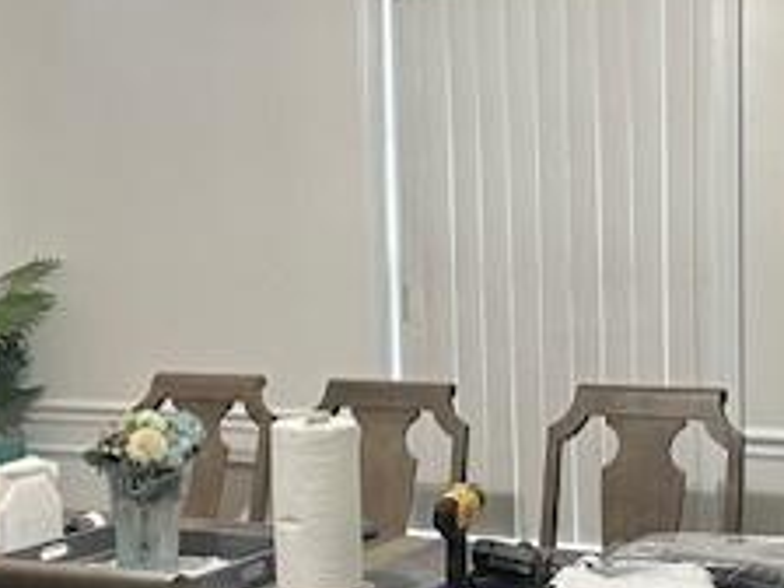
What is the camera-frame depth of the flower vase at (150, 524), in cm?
277.0
